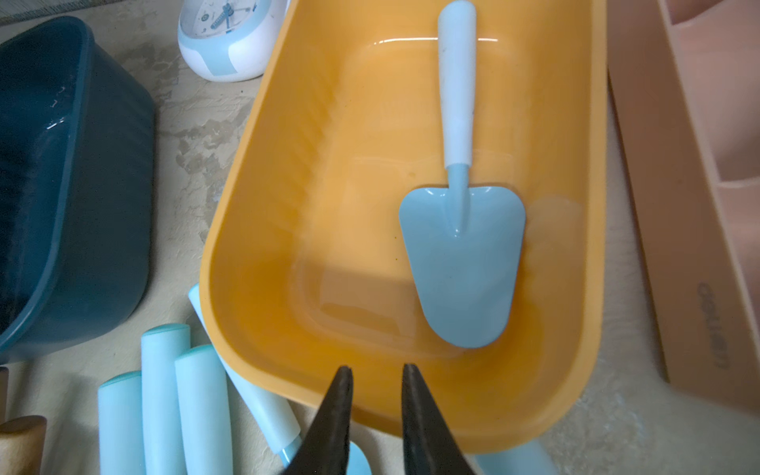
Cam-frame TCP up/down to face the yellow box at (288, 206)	Up.
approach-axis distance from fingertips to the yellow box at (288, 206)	3.9 inches.
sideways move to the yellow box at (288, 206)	Left 2.3 inches.
